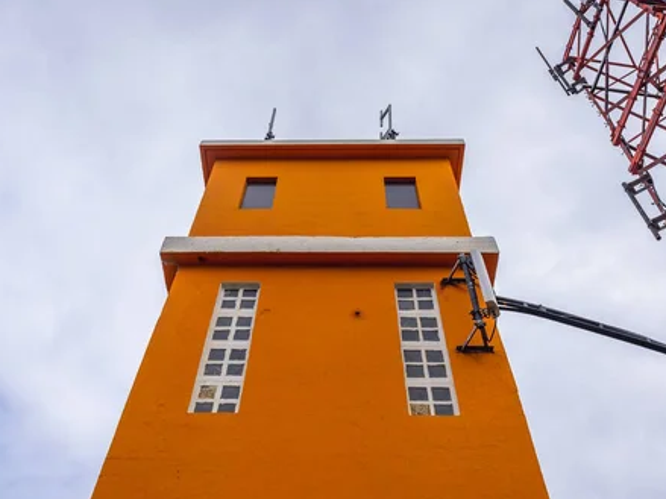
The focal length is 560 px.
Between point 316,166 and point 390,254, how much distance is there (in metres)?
4.28

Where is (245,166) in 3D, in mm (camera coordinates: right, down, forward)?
(-2131, -2028, 13914)

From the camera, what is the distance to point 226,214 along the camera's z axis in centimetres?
1204

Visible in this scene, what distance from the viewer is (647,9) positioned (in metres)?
12.0

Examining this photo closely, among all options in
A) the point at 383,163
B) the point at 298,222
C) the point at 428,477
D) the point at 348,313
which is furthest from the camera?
the point at 383,163

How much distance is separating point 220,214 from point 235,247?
1.75 metres

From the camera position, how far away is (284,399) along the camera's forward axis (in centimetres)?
796

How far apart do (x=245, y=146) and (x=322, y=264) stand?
4.93m

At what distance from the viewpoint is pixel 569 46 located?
16348 millimetres

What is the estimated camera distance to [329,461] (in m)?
7.09

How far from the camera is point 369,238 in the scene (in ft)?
35.1

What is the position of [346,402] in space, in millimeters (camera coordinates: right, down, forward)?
(194, 2153, 7872)

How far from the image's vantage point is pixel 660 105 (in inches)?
448

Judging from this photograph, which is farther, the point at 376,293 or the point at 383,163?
the point at 383,163

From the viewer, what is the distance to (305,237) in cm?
1080

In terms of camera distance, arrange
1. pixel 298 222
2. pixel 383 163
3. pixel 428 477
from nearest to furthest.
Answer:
pixel 428 477, pixel 298 222, pixel 383 163

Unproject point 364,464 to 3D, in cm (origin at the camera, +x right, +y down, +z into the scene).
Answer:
(40, 273, 706)

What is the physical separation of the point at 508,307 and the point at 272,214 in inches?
205

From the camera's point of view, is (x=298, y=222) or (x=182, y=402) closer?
(x=182, y=402)

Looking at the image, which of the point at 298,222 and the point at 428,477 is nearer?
the point at 428,477

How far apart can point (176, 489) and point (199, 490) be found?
11.2 inches

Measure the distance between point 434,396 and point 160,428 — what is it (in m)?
3.84

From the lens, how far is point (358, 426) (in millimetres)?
7533
